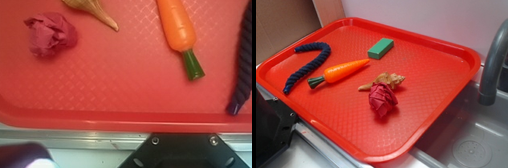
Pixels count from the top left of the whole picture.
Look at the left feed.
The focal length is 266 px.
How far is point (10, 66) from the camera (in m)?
0.284
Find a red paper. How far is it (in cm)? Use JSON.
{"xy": [49, 34], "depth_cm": 24.9}
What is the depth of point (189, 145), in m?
0.270
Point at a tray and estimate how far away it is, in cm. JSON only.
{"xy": [158, 97], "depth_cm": 28.6}
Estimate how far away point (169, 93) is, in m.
0.287
